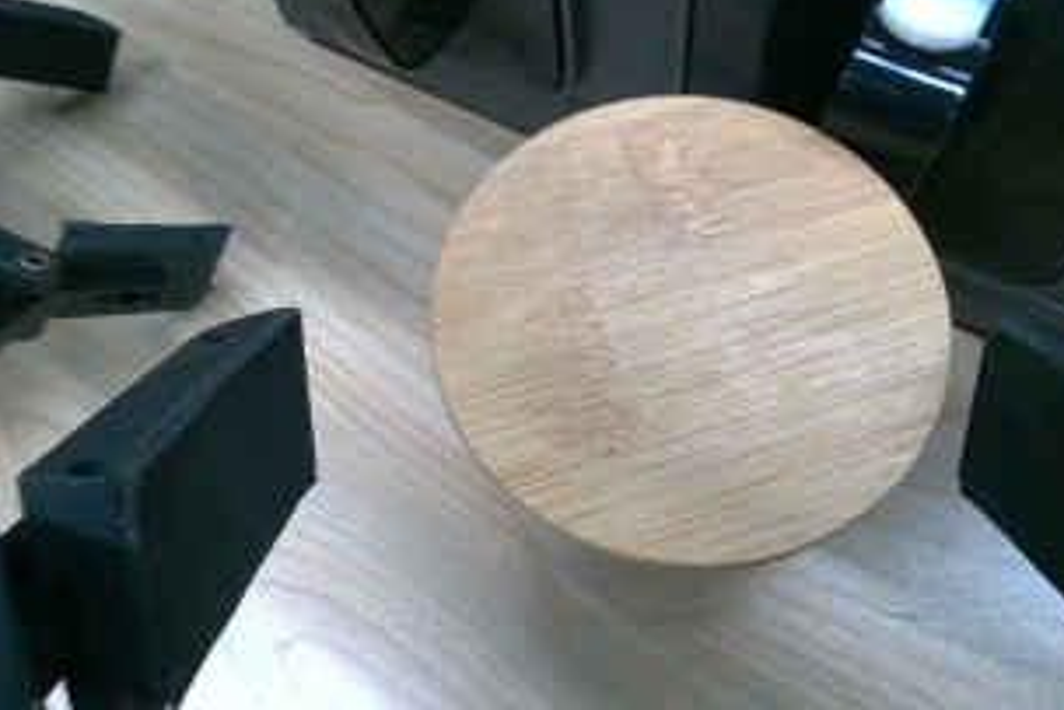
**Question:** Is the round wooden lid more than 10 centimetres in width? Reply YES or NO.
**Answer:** NO.

